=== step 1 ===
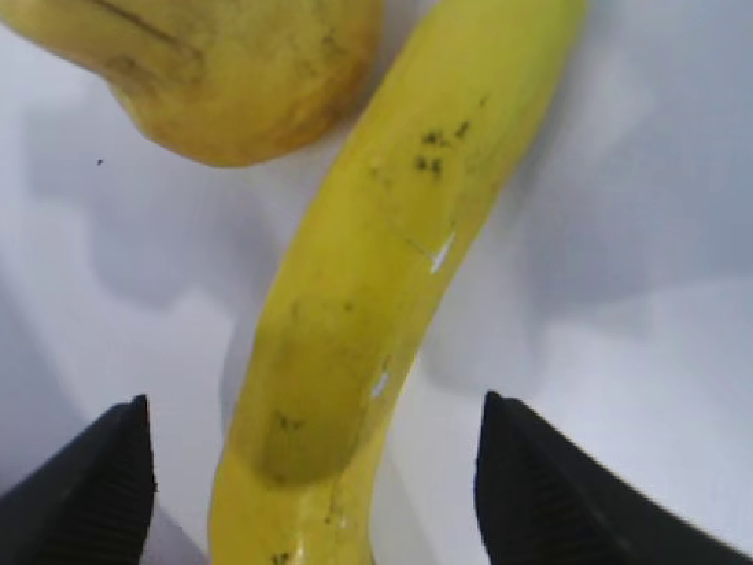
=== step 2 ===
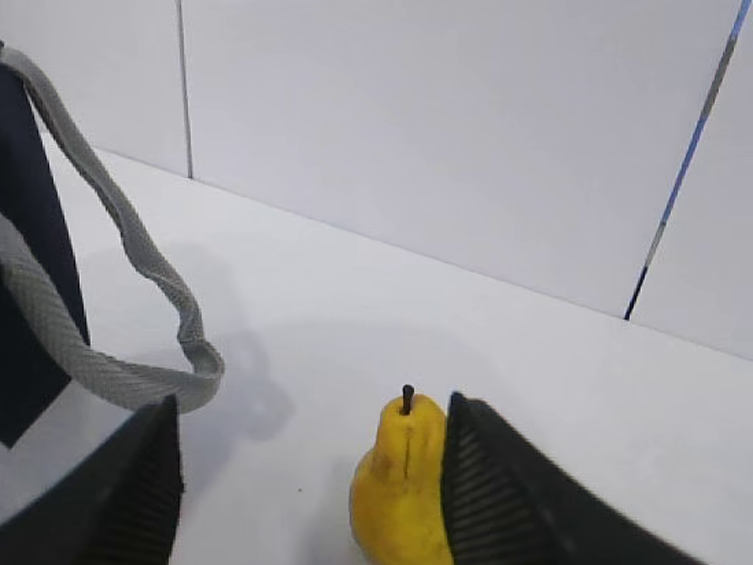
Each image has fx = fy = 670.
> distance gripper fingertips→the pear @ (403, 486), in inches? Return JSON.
{"answer_in": 6.6}
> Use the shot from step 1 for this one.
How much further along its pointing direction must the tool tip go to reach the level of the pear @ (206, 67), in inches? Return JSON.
{"answer_in": 1.5}
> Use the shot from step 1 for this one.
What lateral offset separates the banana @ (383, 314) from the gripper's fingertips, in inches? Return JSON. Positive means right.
{"right_in": 0.6}
